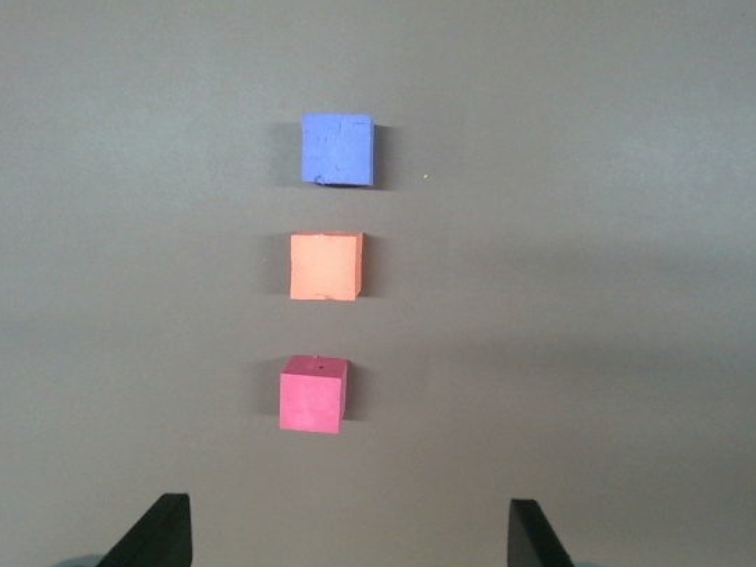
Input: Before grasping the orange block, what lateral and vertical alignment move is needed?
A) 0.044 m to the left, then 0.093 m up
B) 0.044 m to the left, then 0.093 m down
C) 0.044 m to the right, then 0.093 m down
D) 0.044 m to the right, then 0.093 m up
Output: A) 0.044 m to the left, then 0.093 m up
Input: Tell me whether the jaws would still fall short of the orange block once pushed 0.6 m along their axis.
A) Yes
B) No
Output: B) No
